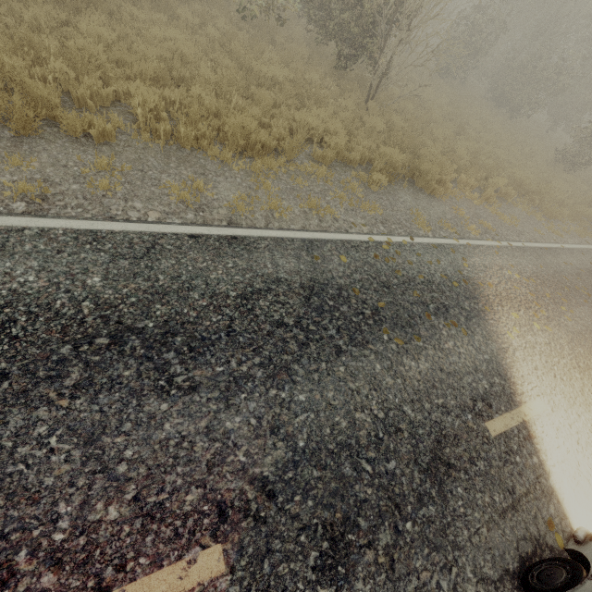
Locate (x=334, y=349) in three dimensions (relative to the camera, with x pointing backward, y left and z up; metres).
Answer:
(-3.75, -0.49, -0.67)

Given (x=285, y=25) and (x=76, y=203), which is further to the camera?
(x=285, y=25)

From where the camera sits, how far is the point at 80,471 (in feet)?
7.27

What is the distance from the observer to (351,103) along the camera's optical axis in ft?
32.5

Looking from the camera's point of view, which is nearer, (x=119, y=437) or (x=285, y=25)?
(x=119, y=437)

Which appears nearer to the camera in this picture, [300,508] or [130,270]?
[300,508]

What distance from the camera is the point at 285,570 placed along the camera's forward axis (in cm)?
230

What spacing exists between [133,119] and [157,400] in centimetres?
541

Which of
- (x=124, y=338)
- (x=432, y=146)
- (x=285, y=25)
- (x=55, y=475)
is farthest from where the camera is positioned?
(x=285, y=25)

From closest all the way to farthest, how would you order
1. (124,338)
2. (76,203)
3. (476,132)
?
(124,338)
(76,203)
(476,132)

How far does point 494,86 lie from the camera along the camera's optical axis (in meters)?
23.5

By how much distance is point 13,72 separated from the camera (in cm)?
487

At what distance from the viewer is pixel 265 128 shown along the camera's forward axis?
7445mm

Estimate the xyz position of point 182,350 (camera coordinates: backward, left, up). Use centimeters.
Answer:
(-305, 117, -56)

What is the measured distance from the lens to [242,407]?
2.92 m

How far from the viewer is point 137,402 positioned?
2615mm

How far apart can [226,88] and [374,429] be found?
26.6 feet

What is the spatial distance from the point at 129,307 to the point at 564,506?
5626 mm

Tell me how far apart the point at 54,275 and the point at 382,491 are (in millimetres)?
3990

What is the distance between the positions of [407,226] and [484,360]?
350 centimetres

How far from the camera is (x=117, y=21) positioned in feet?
24.1

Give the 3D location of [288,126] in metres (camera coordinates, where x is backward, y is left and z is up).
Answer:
(-7.70, 0.20, 4.42)

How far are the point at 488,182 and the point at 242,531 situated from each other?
41.9 ft
